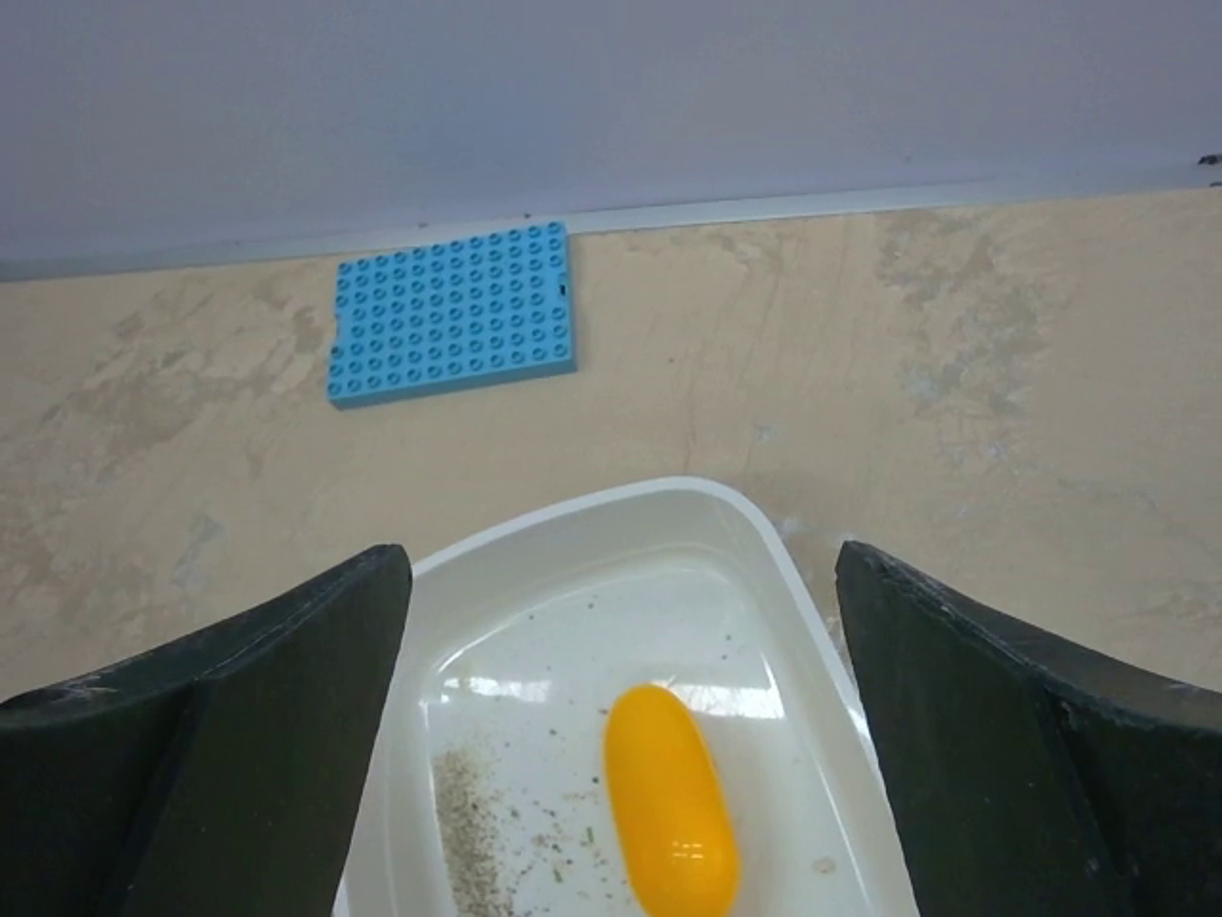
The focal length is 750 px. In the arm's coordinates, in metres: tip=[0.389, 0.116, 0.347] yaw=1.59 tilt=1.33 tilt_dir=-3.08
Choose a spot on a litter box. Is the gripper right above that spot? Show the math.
Litter box: pixel (663, 581)
Spot straight below the gripper: (730, 739)
Error right in the picture ≈ -0.037 m
Error up in the picture ≈ 0.096 m
Picture right, in the arm's axes = (cos(yaw), sin(yaw)) = (cos(1.59), sin(1.59)) = (-0.019, 1.000)
Picture up, in the arm's axes = (-sin(yaw), cos(yaw)) = (-1.000, -0.019)
Move = error right · picture right + error up · picture up = -0.037 · (-0.019, 1.000) + 0.096 · (-1.000, -0.019) = (-0.095, -0.039) m
Target = tip + move = (0.389, 0.116) + (-0.095, -0.039) = (0.294, 0.077) m
Length of the move = √((-0.095)² + (-0.039)²) = 0.103 m
Lined up (within 0.02 m)? 0.103 ≥ 0.02, so no
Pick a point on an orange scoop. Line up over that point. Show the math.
Orange scoop: pixel (673, 820)
Spot straight below the gripper: (730, 739)
Error right in the picture ≈ -0.029 m
Error up in the picture ≈ -0.044 m
Picture right, in the arm's axes = (cos(yaw), sin(yaw)) = (cos(1.59), sin(1.59)) = (-0.019, 1.000)
Picture up, in the arm's axes = (-sin(yaw), cos(yaw)) = (-1.000, -0.019)
Move = error right · picture right + error up · picture up = -0.029 · (-0.019, 1.000) + (-0.044) · (-1.000, -0.019) = (0.045, -0.028) m
Target = tip + move = (0.389, 0.116) + (0.045, -0.028) = (0.434, 0.088) m
Length of the move = √(0.045² + (-0.028)²) = 0.053 m
Lined up before the move (within 0.02 m)? 0.053 ≥ 0.02, so no
